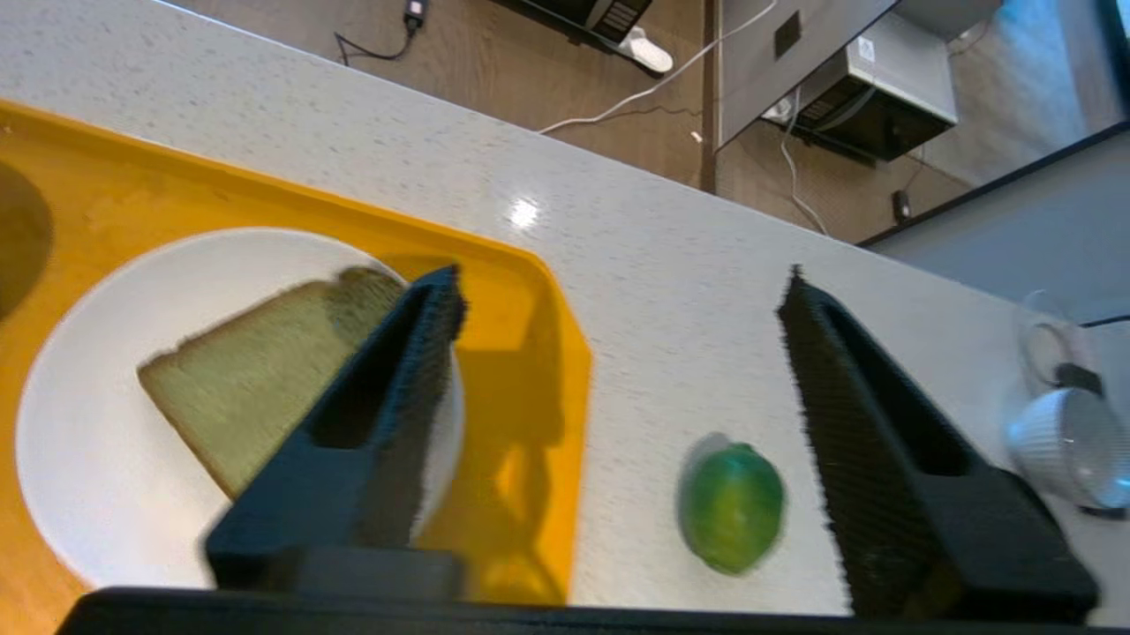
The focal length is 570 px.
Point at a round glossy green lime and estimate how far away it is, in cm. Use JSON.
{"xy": [732, 506], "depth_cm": 37.1}
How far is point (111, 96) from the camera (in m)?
0.319
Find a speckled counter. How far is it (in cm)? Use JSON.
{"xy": [662, 291], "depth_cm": 45.2}
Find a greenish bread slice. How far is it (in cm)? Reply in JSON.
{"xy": [257, 380], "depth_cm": 28.8}
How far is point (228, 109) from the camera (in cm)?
34.6
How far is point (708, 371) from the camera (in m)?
0.449
